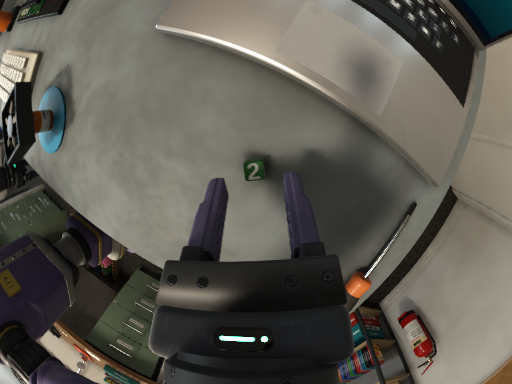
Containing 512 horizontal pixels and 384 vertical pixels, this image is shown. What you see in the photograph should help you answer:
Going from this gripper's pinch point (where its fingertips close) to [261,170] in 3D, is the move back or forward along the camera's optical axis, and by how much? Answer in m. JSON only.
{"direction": "forward", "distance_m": 0.023}

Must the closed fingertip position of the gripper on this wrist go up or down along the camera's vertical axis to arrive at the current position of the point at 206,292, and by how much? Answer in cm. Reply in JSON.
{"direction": "down", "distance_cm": 4.0}

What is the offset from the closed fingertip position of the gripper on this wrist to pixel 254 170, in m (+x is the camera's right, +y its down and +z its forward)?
(0.000, -0.012, 0.023)

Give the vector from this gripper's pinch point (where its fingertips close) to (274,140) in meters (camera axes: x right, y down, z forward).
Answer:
(0.016, -0.038, 0.030)

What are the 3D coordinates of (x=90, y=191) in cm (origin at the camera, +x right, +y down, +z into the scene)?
(-21.1, -0.1, 18.7)

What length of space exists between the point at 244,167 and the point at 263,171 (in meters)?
0.015

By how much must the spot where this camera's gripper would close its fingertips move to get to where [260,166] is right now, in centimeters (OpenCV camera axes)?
(0.4, -1.5, 2.2)

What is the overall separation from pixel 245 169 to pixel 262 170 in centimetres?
1.3

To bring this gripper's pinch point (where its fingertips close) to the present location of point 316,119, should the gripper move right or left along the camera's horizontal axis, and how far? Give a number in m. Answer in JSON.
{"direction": "right", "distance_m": 0.052}

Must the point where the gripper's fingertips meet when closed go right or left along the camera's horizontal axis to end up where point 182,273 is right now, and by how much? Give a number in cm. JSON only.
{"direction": "left", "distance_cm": 2.7}

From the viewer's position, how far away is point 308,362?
0.127 ft

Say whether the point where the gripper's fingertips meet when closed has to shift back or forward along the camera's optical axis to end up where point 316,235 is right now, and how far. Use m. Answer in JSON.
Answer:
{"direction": "back", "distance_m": 0.045}

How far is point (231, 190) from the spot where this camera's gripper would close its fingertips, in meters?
0.051

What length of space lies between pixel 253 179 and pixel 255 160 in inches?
0.60

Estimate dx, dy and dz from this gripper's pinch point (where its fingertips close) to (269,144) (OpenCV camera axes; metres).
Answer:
(0.012, -0.035, 0.031)

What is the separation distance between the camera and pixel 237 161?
168 mm

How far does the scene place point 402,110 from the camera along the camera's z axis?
128 mm

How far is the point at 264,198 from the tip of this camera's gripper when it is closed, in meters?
0.049

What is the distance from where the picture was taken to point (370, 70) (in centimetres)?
12.0

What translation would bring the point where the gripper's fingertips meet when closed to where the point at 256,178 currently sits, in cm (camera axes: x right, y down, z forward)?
(0.1, -0.6, 2.5)
